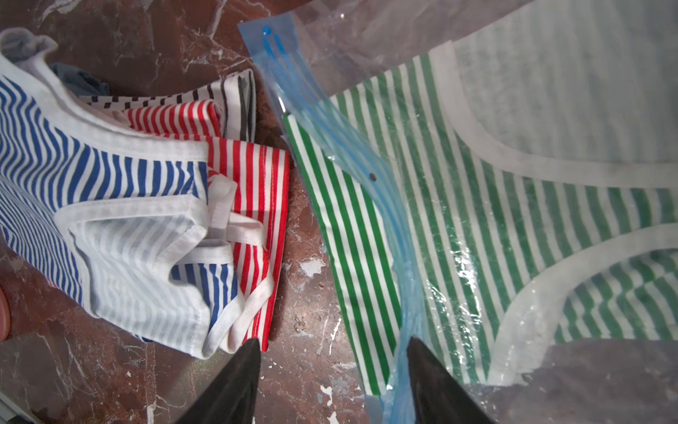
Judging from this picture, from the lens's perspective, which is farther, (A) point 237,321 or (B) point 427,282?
(A) point 237,321

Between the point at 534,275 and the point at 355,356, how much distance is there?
130mm

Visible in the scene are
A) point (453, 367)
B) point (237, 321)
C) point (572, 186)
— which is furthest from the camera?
point (237, 321)

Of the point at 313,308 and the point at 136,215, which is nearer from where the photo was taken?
the point at 136,215

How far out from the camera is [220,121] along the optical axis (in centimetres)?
18.0

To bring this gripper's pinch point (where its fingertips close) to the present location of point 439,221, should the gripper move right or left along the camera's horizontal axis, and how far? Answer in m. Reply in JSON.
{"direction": "right", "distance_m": 0.072}

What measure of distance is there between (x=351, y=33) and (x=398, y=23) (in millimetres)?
33

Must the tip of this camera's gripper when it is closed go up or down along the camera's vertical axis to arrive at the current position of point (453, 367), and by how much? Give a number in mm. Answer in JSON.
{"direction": "down", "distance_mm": 50}

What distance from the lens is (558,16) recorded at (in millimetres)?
134

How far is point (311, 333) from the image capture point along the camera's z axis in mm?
201

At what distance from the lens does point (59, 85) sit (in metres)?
0.160

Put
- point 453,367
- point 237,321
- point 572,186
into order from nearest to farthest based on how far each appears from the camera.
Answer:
point 572,186 → point 453,367 → point 237,321

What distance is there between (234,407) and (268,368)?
0.166 m

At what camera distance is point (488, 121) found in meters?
0.148

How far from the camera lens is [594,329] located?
142mm

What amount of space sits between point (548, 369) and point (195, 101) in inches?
11.39

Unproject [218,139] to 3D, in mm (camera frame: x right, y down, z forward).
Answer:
(-81, -49, 170)

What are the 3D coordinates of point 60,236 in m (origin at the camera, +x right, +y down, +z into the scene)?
(-0.224, 0.018, 0.196)

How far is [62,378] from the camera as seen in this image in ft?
1.045

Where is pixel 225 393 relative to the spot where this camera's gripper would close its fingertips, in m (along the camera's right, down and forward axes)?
(-0.031, -0.003, -0.028)

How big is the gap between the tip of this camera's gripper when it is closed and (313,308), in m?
0.107

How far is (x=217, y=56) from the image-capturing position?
0.670ft

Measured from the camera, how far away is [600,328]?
141 mm

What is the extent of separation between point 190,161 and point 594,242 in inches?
9.72

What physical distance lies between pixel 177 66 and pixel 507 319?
324 millimetres

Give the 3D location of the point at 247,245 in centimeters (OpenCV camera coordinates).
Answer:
(-6.6, 2.4, 18.7)
